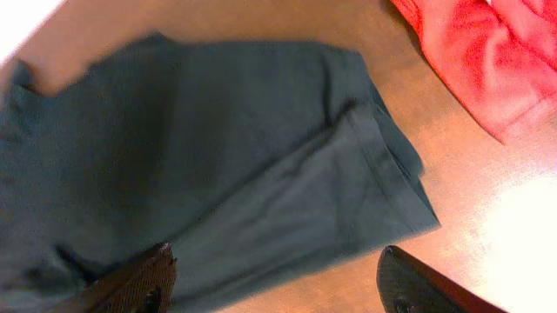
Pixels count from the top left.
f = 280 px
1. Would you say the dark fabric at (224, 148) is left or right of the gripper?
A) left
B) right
A) left
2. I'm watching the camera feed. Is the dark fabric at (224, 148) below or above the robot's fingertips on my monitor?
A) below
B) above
B) above
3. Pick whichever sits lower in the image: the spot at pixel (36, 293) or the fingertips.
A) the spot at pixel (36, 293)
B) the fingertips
A) the spot at pixel (36, 293)
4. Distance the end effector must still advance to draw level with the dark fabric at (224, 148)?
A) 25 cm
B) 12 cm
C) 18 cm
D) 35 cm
A) 25 cm
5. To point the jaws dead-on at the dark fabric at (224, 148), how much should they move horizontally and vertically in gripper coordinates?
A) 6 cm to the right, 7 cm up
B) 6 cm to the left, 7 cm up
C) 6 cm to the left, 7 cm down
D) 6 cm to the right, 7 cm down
C) 6 cm to the left, 7 cm down
